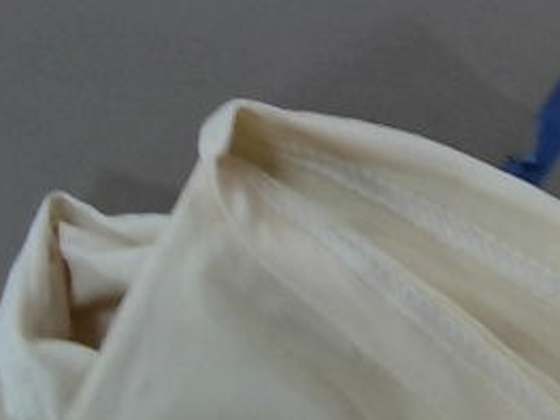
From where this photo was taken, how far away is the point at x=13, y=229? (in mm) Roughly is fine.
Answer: 278 millimeters
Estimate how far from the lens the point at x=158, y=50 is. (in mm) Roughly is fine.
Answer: 256 millimeters
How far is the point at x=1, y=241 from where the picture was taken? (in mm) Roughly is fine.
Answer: 280 millimeters
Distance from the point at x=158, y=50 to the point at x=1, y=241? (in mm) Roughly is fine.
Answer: 72 millimeters
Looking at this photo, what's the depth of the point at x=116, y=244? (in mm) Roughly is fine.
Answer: 252 millimeters
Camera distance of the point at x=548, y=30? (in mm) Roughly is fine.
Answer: 220 millimeters
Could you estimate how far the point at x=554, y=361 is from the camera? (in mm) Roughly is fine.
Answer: 214 millimeters
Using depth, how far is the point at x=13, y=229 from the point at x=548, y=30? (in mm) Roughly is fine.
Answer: 154 millimeters
